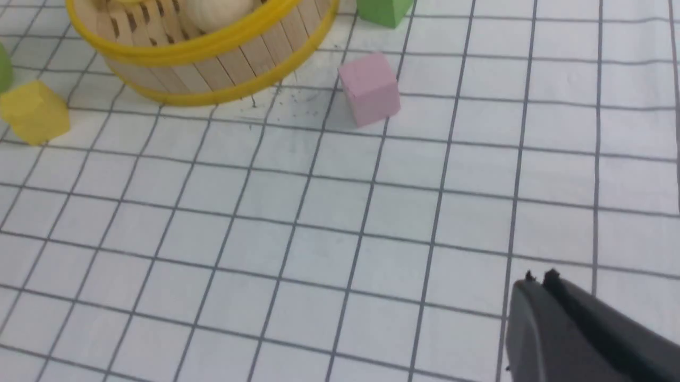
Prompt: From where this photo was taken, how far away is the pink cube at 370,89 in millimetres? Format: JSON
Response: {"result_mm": 333}

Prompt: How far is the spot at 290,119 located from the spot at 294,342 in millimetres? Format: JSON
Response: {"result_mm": 172}

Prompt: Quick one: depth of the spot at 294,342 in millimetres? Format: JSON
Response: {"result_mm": 304}

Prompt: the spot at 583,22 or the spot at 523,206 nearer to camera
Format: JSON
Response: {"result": "spot at 523,206"}

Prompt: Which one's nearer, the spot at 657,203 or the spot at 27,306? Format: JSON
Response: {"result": "spot at 657,203"}

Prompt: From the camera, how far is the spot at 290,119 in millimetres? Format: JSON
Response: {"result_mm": 380}

